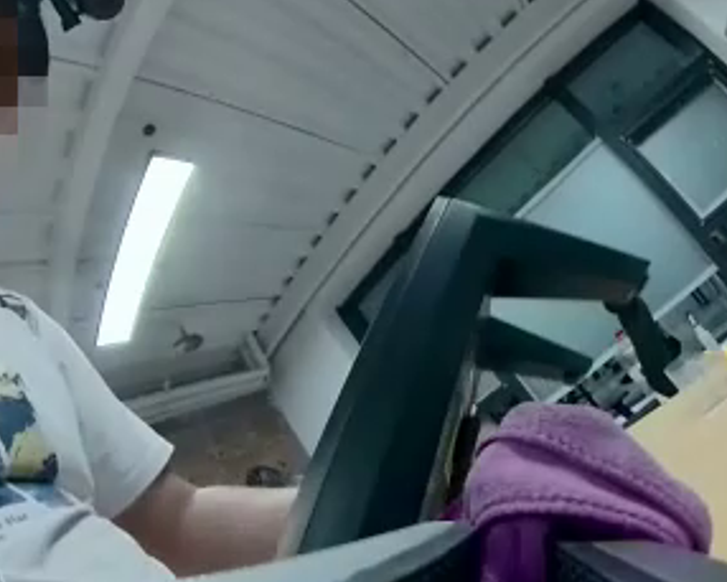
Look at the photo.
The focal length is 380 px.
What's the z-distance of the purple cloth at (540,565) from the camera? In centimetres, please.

7.6

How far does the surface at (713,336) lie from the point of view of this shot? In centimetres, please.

165.6

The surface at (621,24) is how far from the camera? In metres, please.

2.013

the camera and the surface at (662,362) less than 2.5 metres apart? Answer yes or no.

Yes

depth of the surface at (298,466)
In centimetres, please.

331.7

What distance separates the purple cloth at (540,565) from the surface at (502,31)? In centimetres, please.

281.4

